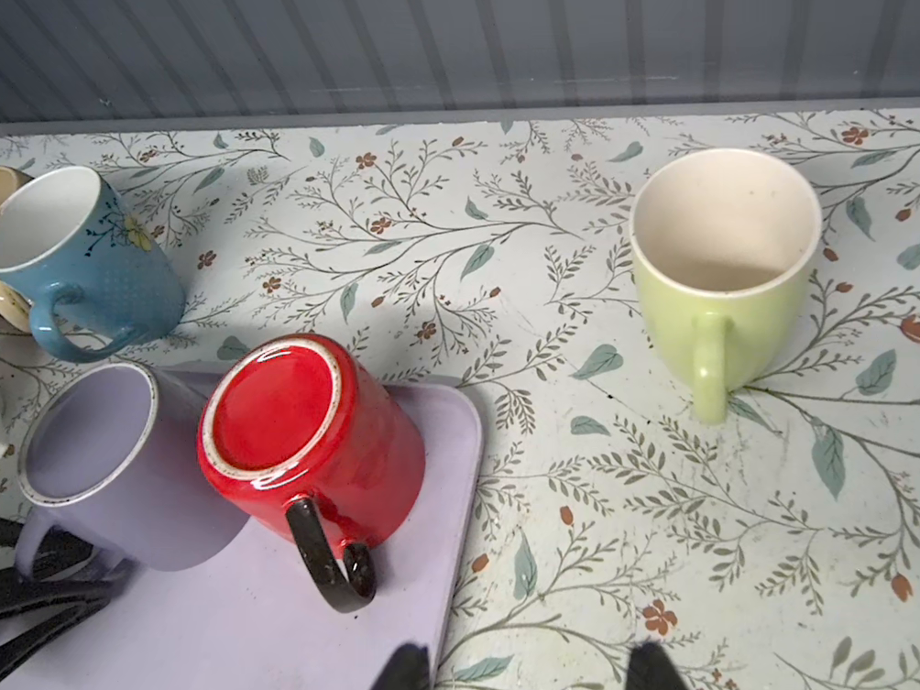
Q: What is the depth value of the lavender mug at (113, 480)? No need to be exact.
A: 0.29 metres
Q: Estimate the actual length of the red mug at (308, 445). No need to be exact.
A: 0.11 metres
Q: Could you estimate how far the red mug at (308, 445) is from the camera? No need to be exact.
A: 0.27 metres
